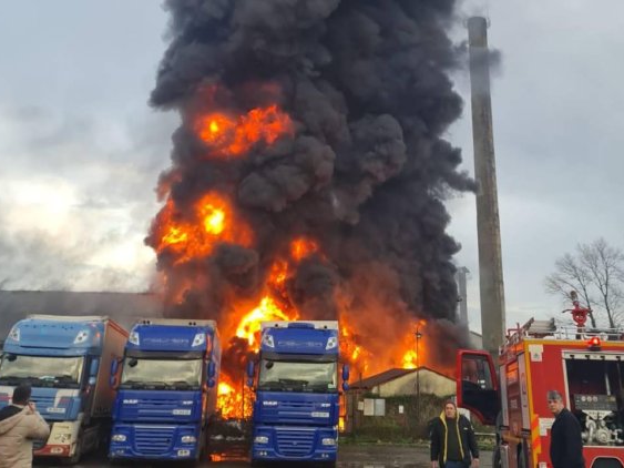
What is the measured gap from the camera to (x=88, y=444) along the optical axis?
55.1ft

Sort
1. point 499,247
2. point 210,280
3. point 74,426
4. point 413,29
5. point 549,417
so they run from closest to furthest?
point 549,417 → point 74,426 → point 210,280 → point 413,29 → point 499,247

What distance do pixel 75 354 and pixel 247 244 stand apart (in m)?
11.9

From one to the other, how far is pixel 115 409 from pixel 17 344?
3338 mm

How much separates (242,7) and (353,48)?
21.3 feet

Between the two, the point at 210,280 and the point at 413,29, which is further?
the point at 413,29

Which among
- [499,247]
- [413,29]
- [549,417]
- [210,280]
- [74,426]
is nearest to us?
[549,417]

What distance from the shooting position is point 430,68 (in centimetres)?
3356

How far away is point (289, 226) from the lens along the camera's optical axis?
28.4 meters

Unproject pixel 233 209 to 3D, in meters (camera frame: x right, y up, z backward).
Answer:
(-3.61, 1.15, -27.05)

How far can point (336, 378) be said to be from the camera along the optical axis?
1552 cm

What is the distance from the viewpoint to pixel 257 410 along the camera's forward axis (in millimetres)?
15215

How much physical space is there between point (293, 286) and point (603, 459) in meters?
19.2

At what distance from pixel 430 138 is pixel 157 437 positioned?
25.0 meters

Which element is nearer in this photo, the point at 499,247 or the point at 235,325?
the point at 235,325

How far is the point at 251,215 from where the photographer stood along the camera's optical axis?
26.8 metres

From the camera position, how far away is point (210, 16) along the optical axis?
2901 centimetres

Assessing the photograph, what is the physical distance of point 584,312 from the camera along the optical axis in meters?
12.1

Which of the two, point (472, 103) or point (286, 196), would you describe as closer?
point (286, 196)

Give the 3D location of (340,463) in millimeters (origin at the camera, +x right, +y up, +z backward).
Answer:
(887, -6998, -17729)

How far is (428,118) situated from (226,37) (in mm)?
12591

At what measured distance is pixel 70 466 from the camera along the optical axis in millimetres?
15448

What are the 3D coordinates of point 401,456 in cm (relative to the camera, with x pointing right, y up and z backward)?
(312, -773, -2003)
